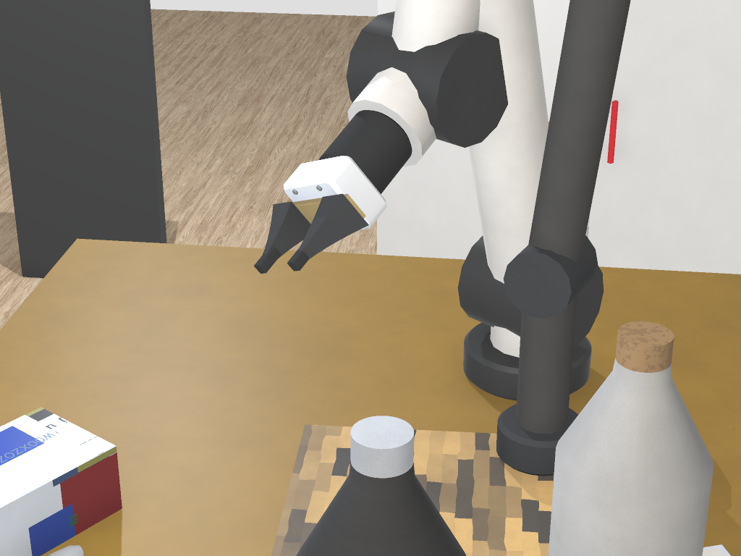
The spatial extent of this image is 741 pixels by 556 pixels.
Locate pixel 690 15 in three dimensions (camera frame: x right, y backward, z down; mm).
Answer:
(520, -2164, -426)

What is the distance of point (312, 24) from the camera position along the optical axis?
5.23 m

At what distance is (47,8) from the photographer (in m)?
2.80

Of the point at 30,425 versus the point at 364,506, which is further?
the point at 30,425

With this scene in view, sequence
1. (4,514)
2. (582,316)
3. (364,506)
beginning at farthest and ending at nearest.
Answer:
1. (582,316)
2. (4,514)
3. (364,506)

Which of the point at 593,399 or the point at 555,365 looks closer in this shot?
the point at 593,399

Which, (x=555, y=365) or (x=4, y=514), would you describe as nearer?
(x=4, y=514)

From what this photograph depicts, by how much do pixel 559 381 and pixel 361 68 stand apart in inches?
12.33

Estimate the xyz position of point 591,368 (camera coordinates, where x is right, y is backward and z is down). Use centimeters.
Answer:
(22.1, -133.3, 9.0)

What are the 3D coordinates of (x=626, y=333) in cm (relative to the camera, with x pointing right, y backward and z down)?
(13.8, -72.1, 3.0)

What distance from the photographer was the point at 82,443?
108.6 centimetres

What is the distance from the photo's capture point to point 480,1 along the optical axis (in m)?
1.07

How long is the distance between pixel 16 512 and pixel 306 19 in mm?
4456

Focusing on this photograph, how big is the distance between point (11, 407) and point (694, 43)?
136.4 centimetres

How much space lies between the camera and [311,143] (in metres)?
3.94

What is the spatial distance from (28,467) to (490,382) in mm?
447

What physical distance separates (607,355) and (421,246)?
1056mm

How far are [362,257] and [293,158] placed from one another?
226.7 cm

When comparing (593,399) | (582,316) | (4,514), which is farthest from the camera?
(582,316)

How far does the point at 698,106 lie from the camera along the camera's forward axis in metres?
2.22

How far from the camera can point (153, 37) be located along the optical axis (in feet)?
16.57

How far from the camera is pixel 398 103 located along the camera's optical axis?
1067 millimetres

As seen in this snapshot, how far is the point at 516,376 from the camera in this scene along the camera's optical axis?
1258 mm
